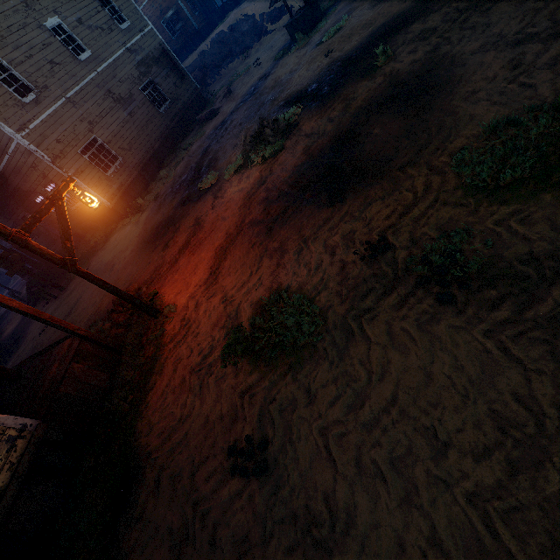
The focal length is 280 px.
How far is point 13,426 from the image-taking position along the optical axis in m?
4.69

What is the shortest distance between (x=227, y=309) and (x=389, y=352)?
3114mm

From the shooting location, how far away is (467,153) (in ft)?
13.1

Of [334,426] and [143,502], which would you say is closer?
[334,426]

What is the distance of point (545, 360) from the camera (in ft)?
7.80

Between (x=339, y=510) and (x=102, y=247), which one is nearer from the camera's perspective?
(x=339, y=510)

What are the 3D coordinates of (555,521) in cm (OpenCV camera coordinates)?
(189, 165, 192)

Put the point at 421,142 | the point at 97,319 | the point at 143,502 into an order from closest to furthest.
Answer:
the point at 143,502, the point at 421,142, the point at 97,319

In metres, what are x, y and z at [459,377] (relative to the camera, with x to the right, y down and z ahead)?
(1.71, 0.93, 2.66)

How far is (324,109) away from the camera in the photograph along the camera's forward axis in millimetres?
7734

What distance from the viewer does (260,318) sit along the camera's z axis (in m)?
4.69

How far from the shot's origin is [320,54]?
10609 mm

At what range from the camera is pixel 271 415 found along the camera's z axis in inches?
142

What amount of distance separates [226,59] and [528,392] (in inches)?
1134

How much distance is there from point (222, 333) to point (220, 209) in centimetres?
449

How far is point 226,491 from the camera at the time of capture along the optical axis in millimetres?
3355

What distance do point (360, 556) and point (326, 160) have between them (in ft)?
20.9

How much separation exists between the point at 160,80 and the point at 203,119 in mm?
4322

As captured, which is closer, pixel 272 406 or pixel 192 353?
pixel 272 406

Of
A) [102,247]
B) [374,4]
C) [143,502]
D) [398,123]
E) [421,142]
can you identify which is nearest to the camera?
[143,502]

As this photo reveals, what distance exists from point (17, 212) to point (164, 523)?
2098 centimetres

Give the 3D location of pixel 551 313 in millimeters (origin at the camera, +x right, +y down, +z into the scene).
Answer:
(2447, 303, 2521)

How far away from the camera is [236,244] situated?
21.5ft
